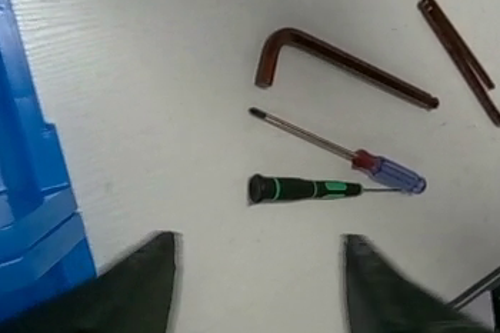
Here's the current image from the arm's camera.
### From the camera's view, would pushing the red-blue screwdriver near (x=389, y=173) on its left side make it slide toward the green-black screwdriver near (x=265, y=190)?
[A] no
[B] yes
[A] no

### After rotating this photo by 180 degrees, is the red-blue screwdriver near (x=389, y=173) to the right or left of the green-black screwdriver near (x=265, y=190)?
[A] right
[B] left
[B] left

